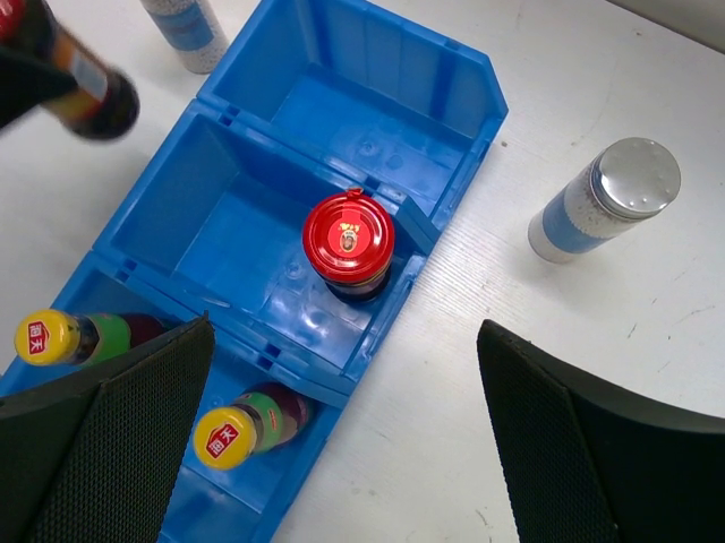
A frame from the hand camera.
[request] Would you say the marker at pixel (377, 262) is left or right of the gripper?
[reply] I don't see the marker anywhere in the frame.
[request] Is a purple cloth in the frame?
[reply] no
